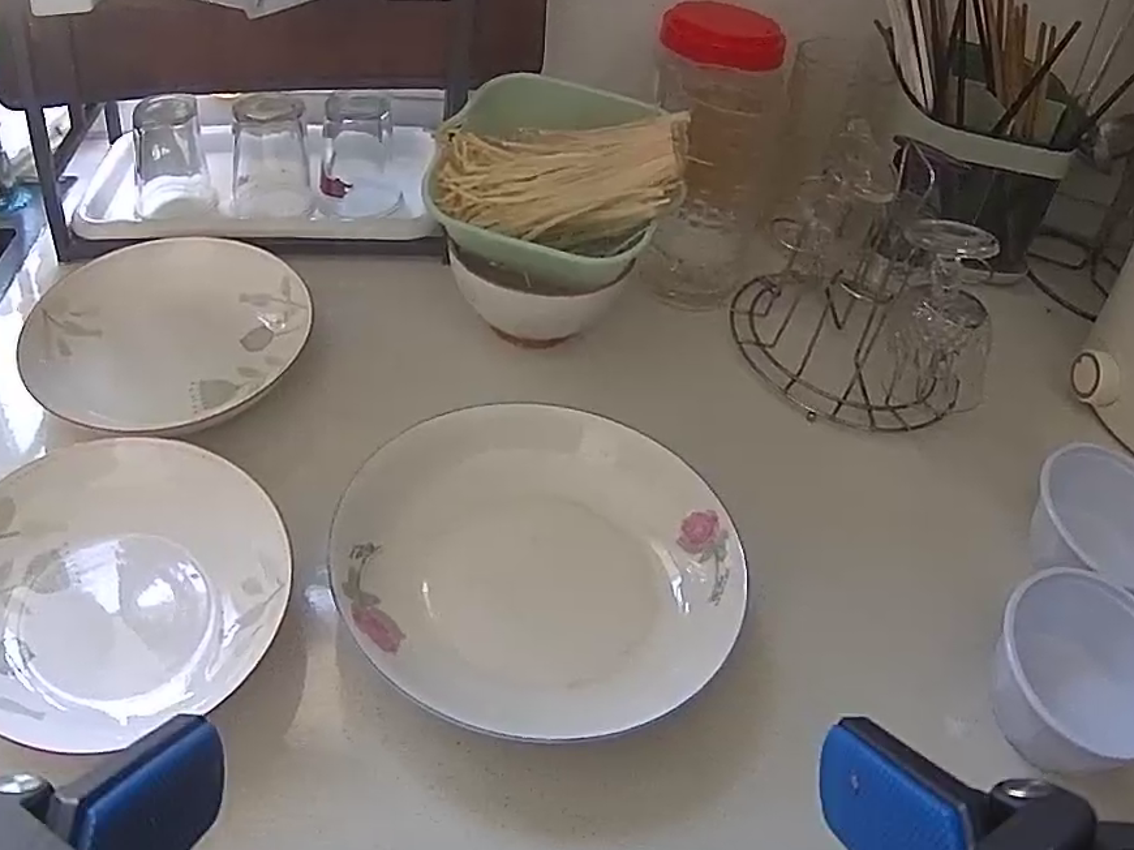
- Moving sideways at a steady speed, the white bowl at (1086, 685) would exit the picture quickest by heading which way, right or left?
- right
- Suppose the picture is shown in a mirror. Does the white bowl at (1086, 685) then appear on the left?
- yes
